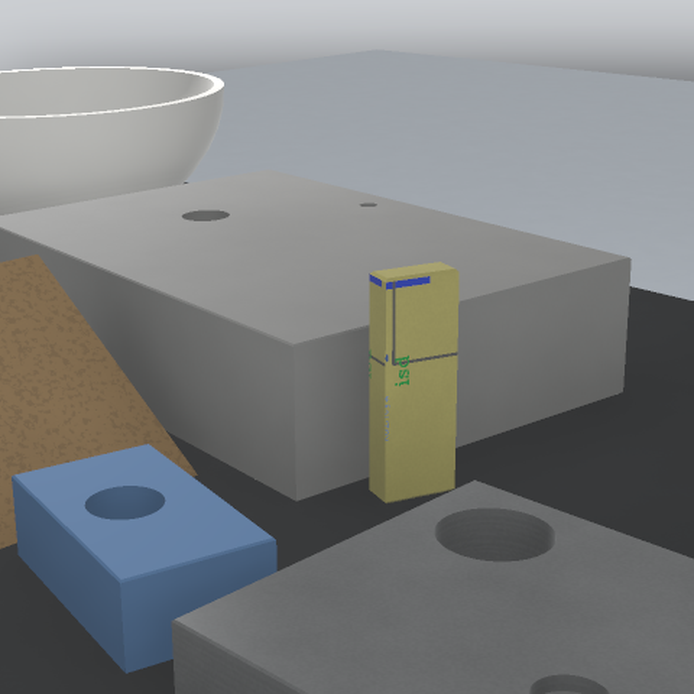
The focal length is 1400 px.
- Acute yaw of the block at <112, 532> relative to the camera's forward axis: 33 deg
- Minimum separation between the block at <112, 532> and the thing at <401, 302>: 5.6 cm
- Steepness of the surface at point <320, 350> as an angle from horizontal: 90 deg
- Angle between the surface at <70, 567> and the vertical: 0 deg
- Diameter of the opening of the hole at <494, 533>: 2.7 cm
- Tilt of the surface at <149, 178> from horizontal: 55 deg
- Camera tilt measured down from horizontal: 19 deg
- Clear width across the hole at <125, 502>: 1.9 cm
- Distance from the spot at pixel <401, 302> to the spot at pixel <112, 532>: 9.7 cm
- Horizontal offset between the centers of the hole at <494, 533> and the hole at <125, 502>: 8.5 cm
